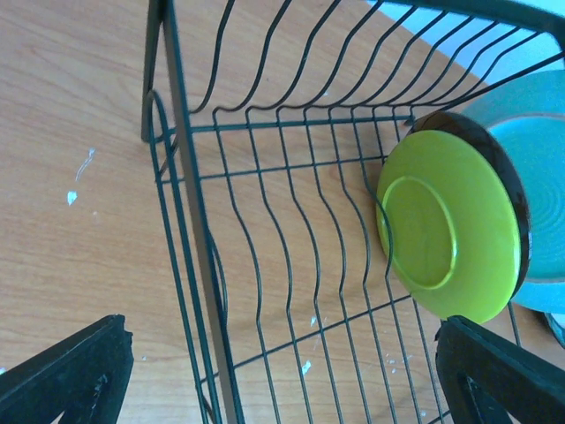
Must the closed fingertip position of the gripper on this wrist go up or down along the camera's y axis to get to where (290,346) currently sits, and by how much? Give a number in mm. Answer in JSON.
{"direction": "down", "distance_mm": 75}

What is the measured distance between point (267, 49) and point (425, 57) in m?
0.212

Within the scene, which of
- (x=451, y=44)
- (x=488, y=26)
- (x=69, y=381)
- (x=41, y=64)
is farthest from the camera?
(x=451, y=44)

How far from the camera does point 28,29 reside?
22.3cm

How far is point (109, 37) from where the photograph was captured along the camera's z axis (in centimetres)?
24.5

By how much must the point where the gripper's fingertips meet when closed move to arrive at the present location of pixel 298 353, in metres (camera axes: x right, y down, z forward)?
(0.014, 0.081, 0.189)

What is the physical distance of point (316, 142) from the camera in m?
0.320

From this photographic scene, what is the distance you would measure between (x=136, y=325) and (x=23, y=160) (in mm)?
127

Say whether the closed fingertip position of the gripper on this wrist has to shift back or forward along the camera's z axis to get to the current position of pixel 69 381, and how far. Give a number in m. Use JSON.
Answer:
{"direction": "back", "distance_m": 0.025}

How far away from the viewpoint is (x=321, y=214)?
1.025 feet

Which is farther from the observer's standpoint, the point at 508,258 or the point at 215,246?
the point at 215,246

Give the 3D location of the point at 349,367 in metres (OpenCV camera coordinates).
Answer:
(0.062, 0.138, 0.306)

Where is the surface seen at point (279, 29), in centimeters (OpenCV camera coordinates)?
(0.0, -16.8, 31.5)

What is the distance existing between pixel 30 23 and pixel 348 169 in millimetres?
267

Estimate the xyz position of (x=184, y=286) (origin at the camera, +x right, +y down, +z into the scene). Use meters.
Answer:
(-0.068, 0.053, 0.249)

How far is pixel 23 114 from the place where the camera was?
0.216 metres

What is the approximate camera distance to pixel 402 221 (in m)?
0.282

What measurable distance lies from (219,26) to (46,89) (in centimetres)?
14.0

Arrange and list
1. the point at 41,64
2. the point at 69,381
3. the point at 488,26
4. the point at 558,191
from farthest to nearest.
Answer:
the point at 488,26 > the point at 558,191 > the point at 41,64 > the point at 69,381

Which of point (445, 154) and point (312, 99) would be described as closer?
point (445, 154)

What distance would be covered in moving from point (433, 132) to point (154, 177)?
0.663 feet

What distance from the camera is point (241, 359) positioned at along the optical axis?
0.859 feet

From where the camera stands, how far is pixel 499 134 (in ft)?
0.926

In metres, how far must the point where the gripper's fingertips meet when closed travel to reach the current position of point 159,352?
0.175

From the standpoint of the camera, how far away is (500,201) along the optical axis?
20.3 centimetres

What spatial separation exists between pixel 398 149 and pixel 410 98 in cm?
14.1

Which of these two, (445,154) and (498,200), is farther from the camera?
(445,154)
